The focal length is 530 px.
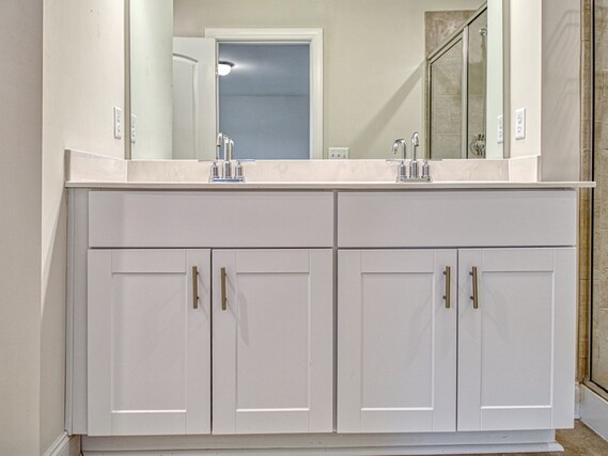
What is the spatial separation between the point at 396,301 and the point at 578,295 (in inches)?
34.8

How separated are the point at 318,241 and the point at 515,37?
3.72ft

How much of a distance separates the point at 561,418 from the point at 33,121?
5.67ft

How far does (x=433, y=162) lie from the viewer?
2.07 meters

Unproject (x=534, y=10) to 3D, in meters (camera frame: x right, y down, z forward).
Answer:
(0.79, -0.75, 1.83)

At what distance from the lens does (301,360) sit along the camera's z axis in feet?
5.12

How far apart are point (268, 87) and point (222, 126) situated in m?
0.24

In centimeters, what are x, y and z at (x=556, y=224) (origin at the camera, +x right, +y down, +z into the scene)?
(76, -1, 160)

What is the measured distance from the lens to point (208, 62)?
81.1 inches

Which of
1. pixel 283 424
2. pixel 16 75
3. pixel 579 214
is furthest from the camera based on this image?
pixel 579 214

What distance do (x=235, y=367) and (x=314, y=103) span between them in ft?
3.54

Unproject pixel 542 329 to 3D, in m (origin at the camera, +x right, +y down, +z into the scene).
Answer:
(0.72, 0.30, 1.60)

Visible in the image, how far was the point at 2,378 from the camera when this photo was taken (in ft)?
4.36

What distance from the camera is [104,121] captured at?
1.80m

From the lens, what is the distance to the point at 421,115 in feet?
6.83

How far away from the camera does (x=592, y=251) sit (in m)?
1.99

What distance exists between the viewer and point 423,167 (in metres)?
1.91

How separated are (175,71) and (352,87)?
27.6 inches

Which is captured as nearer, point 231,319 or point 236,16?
point 231,319

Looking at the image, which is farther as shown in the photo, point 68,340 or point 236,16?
point 236,16

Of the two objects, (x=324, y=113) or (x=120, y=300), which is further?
(x=324, y=113)

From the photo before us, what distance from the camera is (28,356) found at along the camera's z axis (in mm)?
1365

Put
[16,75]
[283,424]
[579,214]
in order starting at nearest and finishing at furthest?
[16,75], [283,424], [579,214]
